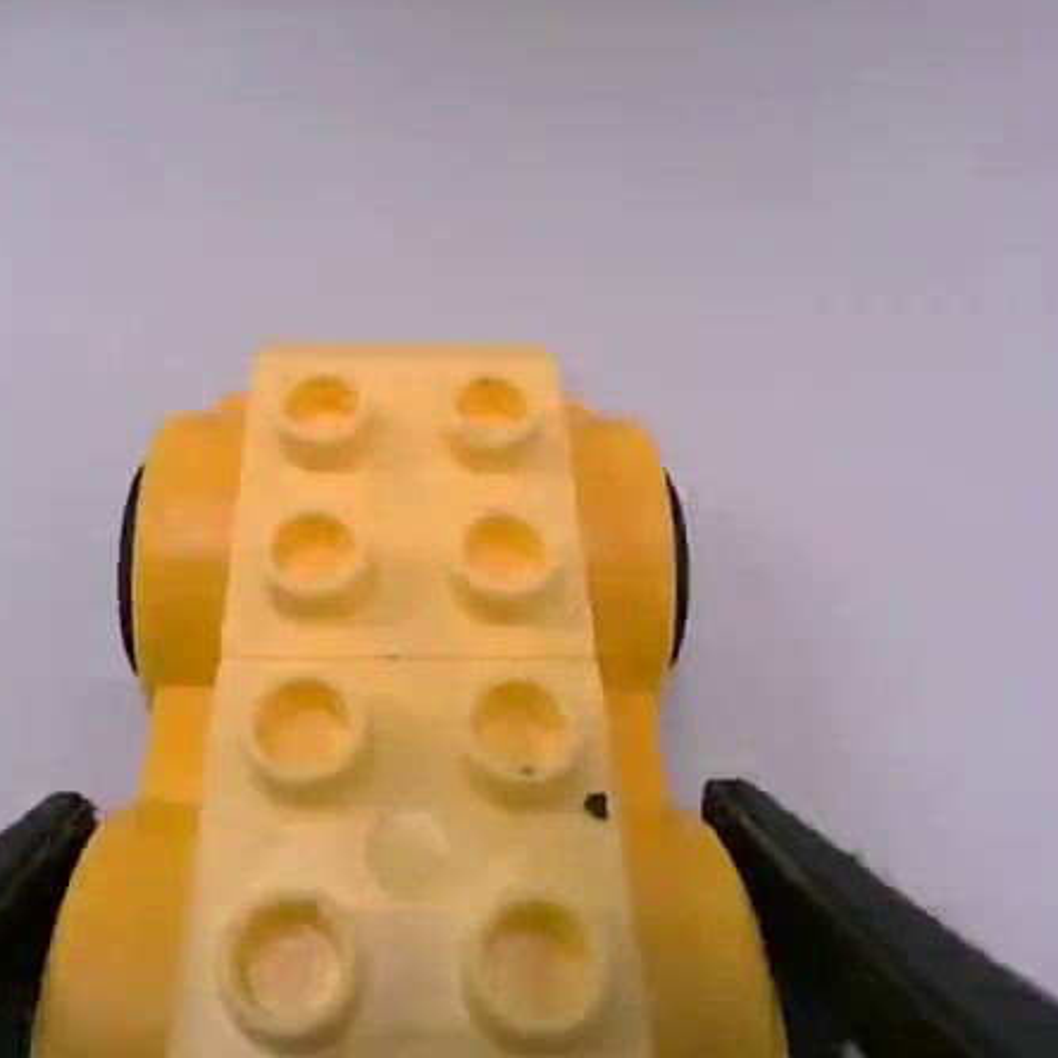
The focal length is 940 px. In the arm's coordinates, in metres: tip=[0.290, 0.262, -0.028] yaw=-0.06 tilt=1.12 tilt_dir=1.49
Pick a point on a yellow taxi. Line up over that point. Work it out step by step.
Yellow taxi: pixel (408, 630)
Where the gripper would land: (402, 839)
Offset right in the picture ≈ 0.001 m
Offset up in the picture ≈ 0.008 m
Picture right, in the arm's axes = (cos(yaw), sin(yaw)) = (cos(-0.06), sin(-0.06)) = (0.998, -0.060)
Picture up, in the arm's axes = (-sin(yaw), cos(yaw)) = (0.060, 0.998)
Move = offset right × picture right + offset up × picture up = 0.001 × (0.998, -0.060) + 0.008 × (0.060, 0.998) = (0.001, 0.008) m
New position = tip + move = (0.290, 0.262) + (0.001, 0.008) = (0.291, 0.270) m
Length of the move = √(0.001² + 0.008²) = 0.008 m
Lined up before the move (within 0.02 m)? 0.008 < 0.02, so yes
